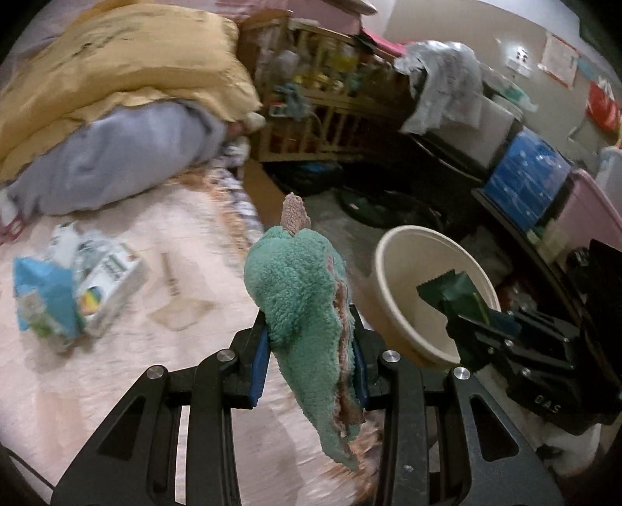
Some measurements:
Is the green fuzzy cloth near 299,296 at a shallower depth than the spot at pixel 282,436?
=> Yes
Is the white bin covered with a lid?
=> No, the white bin is open at the top.
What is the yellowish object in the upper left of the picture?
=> It is a puffy, folded piece of bedding resembling a pillow or quilt.
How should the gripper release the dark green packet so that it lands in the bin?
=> Open the jaws above the bin's opening.
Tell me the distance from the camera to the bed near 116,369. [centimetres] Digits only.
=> 15.7
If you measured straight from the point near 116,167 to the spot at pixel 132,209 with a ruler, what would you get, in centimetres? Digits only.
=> 7.9
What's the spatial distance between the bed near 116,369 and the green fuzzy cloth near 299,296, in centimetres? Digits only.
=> 21.6
